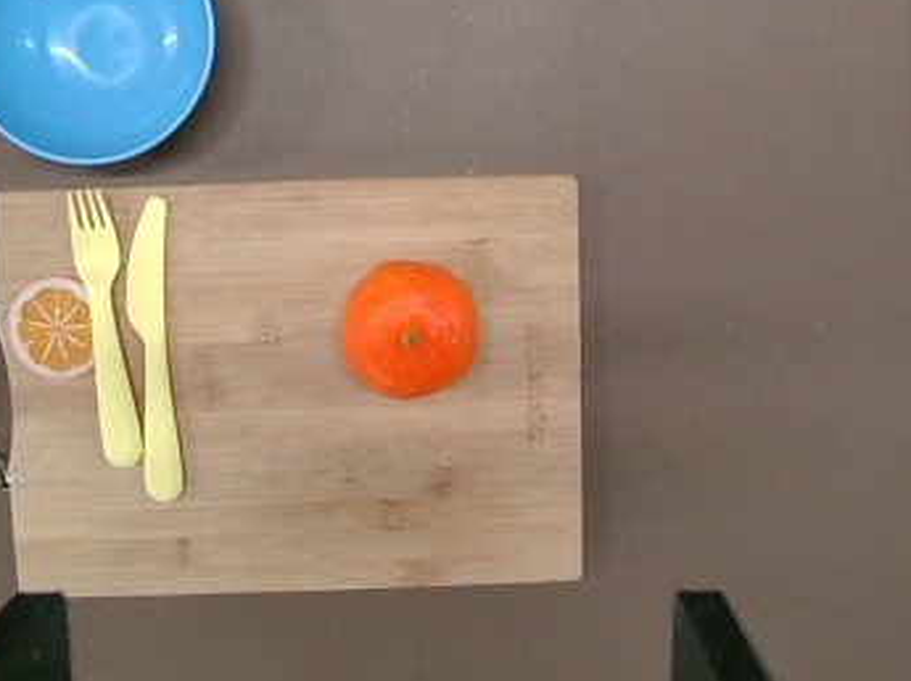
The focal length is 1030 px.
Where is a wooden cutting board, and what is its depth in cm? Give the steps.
Position in the image: (328, 486)
Edge pixels: (13, 394), (580, 378)
Size in pixels = sqrt((580 - 13)**2 + (394 - 378)**2) = 567 px
Real size ~ 32.2 cm
Distance from the camera = focal length * real size / size in pixels = 1030 * 32.2 / 567 = 58.5 cm
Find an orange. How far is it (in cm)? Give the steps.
Position in the image: (410, 315)
Edge pixels: (344, 329), (479, 329)
Size in pixels = 479 - 344 = 135 px
Real size ~ 7.0 cm
Distance from the camera = focal length * real size / size in pixels = 1030 * 7.0 / 135 = 53.4 cm
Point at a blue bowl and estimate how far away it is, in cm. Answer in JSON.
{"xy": [80, 17], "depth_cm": 55.7}
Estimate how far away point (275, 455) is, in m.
0.585
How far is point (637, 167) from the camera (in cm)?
58.8
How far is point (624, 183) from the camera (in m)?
0.589
